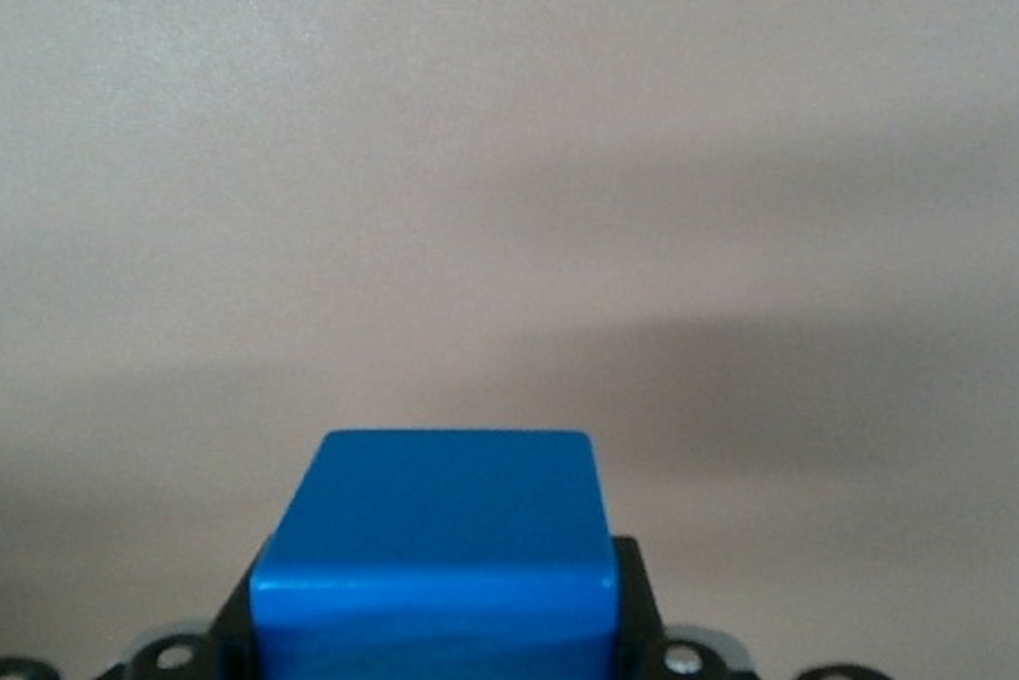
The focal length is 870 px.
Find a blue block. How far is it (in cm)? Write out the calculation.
Position in the image: (433, 579)
Endpoints: (253, 616), (615, 616)
Size in the image = 615 - 253 = 362 px
Real size ≈ 5.1 cm
Depth = focal length · real size / size in the image = 870 · 5.1 / 362 = 12.3 cm
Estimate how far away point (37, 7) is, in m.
0.293
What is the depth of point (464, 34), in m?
0.291
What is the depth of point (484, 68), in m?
0.293
